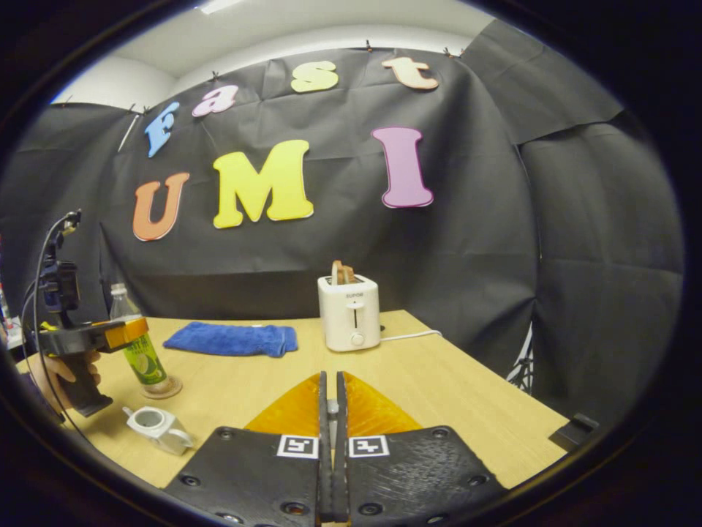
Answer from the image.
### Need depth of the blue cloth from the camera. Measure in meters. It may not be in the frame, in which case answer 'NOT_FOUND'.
0.552 m.

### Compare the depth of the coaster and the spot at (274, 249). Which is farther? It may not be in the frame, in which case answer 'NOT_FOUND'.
The spot at (274, 249).

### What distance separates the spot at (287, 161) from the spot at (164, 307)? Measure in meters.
0.812 m.

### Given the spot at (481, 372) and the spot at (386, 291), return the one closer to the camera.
The spot at (481, 372).

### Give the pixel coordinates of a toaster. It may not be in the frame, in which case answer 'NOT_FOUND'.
(349, 314)

